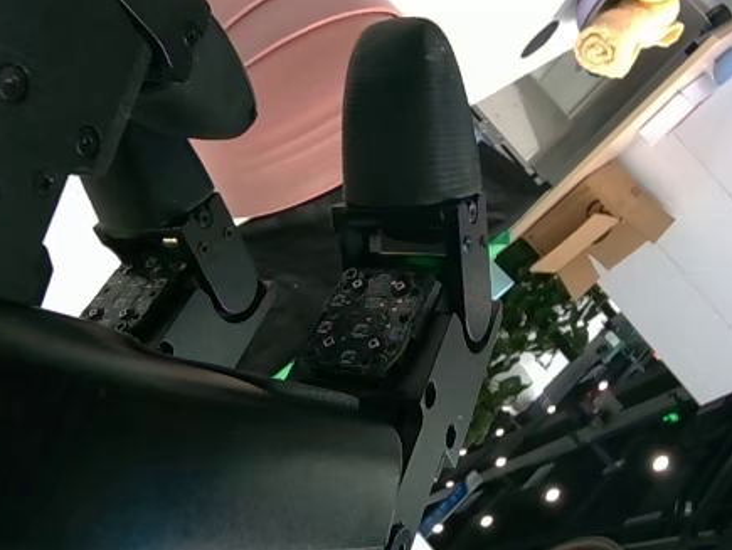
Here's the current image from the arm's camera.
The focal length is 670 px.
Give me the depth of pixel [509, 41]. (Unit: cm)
67.1 cm
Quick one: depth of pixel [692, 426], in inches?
182.2 in
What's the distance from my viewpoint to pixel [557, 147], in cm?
202.2 cm
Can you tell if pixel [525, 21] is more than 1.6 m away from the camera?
nope
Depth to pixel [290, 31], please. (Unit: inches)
10.4 in
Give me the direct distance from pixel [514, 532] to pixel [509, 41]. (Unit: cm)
524.6 cm
